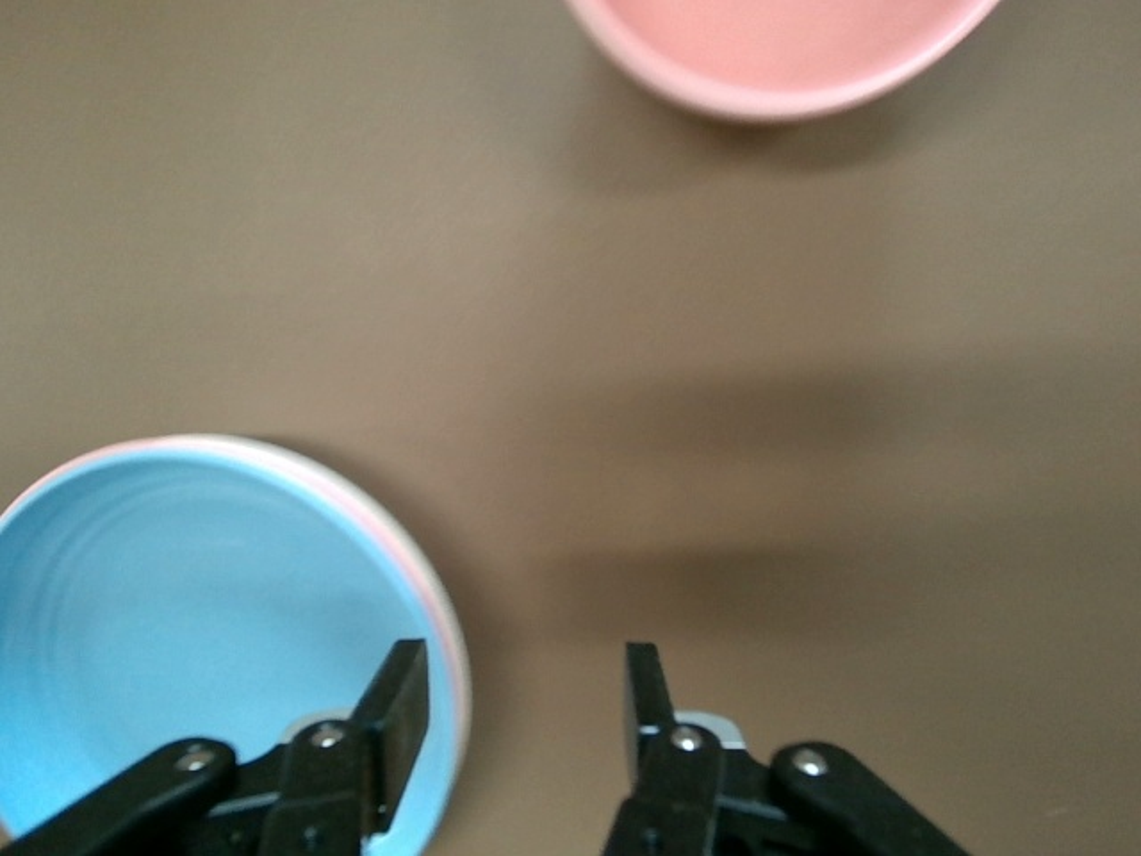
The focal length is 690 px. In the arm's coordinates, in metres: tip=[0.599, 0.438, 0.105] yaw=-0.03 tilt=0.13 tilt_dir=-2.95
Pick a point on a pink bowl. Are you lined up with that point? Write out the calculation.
Pink bowl: at (751, 61)
Going straight down, the gripper lands at: (579, 541)
Gap right in the picture ≈ 0.060 m
Gap up in the picture ≈ 0.168 m
Picture right, in the arm's axes = (cos(yaw), sin(yaw)) = (cos(-0.03), sin(-0.03)) = (1.000, -0.030)
Picture up, in the arm's axes = (-sin(yaw), cos(yaw)) = (0.030, 1.000)
Move = gap right × picture right + gap up × picture up = 0.060 × (1.000, -0.030) + 0.168 × (0.030, 1.000) = (0.065, 0.166) m
New position = tip + move = (0.599, 0.438) + (0.065, 0.166) = (0.664, 0.604) m
Length of the move = √(0.065² + 0.166²) = 0.178 m
Lined up (within 0.02 m)? 0.178 ≥ 0.02, so no
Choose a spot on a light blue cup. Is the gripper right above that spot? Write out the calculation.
Light blue cup: at (207, 587)
Going straight down, the gripper lands at: (579, 541)
Gap right in the picture ≈ -0.150 m
Gap up in the picture ≈ -0.020 m
Picture right, in the arm's axes = (cos(yaw), sin(yaw)) = (cos(-0.03), sin(-0.03)) = (1.000, -0.030)
Picture up, in the arm's axes = (-sin(yaw), cos(yaw)) = (0.030, 1.000)
Move = gap right × picture right + gap up × picture up = -0.150 × (1.000, -0.030) + (-0.020) × (0.030, 1.000) = (-0.151, -0.015) m
New position = tip + move = (0.599, 0.438) + (-0.151, -0.015) = (0.448, 0.423) m
Length of the move = √((-0.151)² + (-0.015)²) = 0.152 m
Lined up (within 0.02 m)? 0.152 ≥ 0.02, so no
